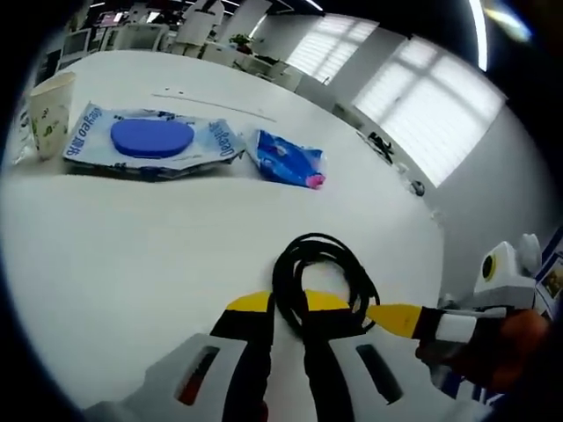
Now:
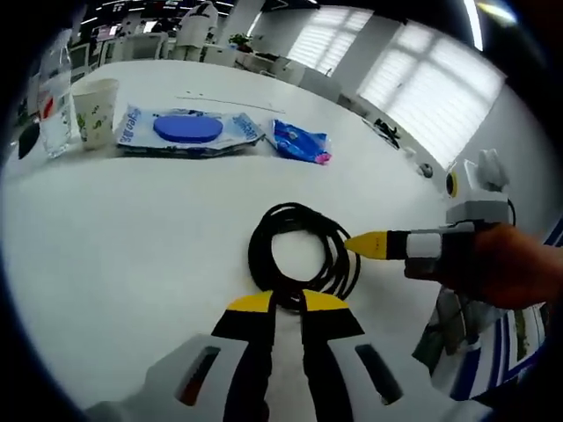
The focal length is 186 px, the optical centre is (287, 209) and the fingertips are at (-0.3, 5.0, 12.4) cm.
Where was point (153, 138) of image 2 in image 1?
[106, 150]
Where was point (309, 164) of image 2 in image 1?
[297, 188]
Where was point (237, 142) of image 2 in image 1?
[206, 160]
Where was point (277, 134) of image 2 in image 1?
[262, 148]
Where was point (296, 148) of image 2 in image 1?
[283, 167]
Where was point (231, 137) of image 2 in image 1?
[201, 152]
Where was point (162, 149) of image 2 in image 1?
[110, 166]
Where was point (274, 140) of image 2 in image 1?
[256, 157]
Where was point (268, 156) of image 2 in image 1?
[247, 178]
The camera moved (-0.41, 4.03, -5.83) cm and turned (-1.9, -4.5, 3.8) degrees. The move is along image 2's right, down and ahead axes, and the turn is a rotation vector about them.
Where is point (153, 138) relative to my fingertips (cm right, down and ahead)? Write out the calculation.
Match in image 1: (106, 150)
Lens distortion: too large to triangulate
Estimated depth ~ 18.0 cm
Right of the camera ~ -17.3 cm
Down from the camera ~ -9.2 cm
Offset = (right, down, depth) - fingertips = (-17.3, -9.2, 18.0) - (-0.3, 5.0, 12.4) = (-17.0, -14.2, 5.6) cm
Would closing now pinch that exact spot? no
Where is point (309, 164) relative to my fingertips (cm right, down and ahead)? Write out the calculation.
Match in image 1: (297, 188)
Lens distortion: too large to triangulate
Estimated depth ~ 31.8 cm
Right of the camera ~ 3.8 cm
Down from the camera ~ -7.9 cm
Offset = (right, down, depth) - fingertips = (3.8, -7.9, 31.8) - (-0.3, 5.0, 12.4) = (4.1, -12.9, 19.4) cm
Would closing now pinch that exact spot? no
